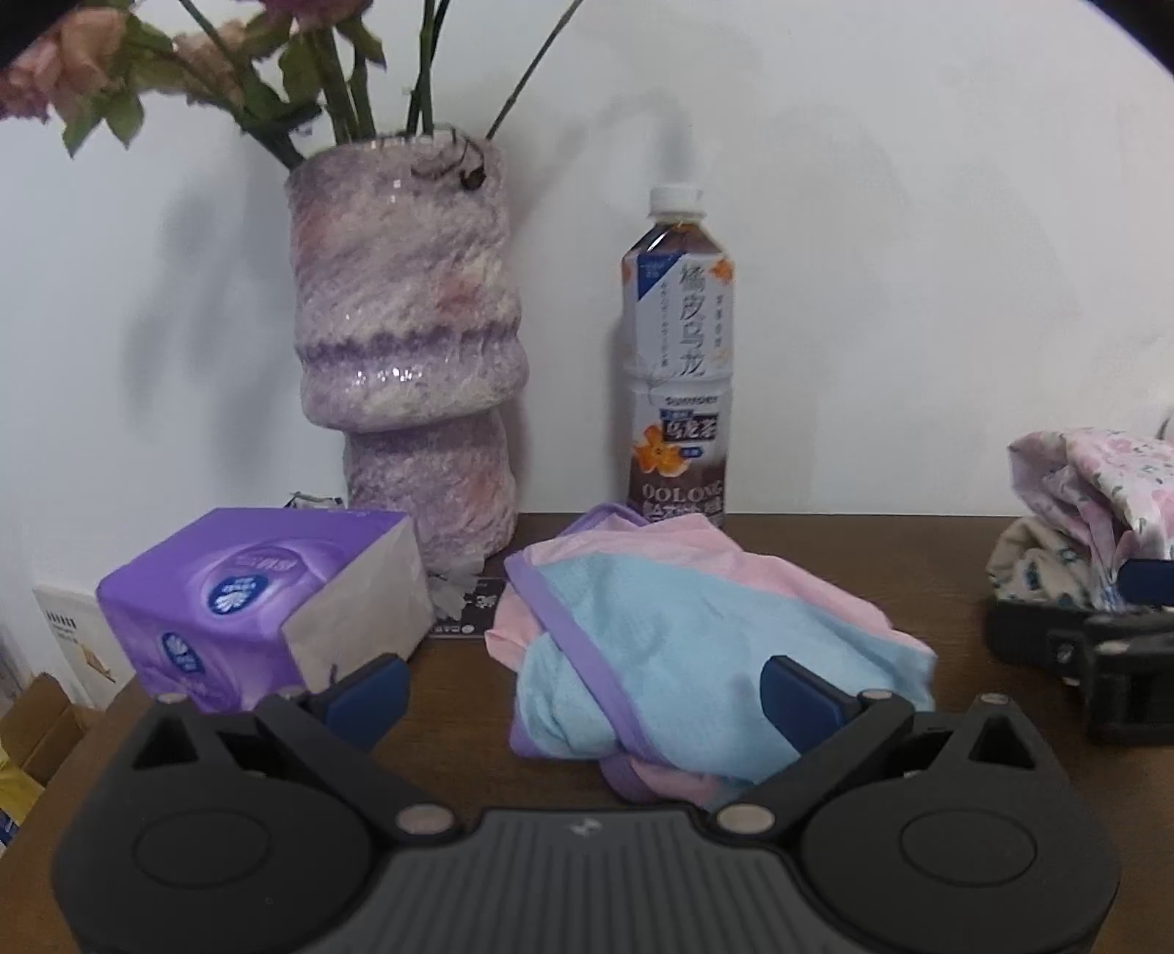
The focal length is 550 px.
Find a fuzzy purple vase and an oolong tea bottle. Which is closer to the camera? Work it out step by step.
Fuzzy purple vase: at (412, 353), depth ≈ 24.1 cm
Oolong tea bottle: at (679, 353), depth ≈ 27.6 cm
Depths: 24.1 < 27.6
Closer to the camera: fuzzy purple vase
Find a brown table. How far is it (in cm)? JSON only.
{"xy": [456, 742], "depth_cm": 20.0}
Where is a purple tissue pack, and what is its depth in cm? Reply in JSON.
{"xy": [257, 602], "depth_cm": 16.3}
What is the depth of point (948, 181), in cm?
25.9
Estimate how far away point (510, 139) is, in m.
0.287
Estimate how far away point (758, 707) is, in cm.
17.0
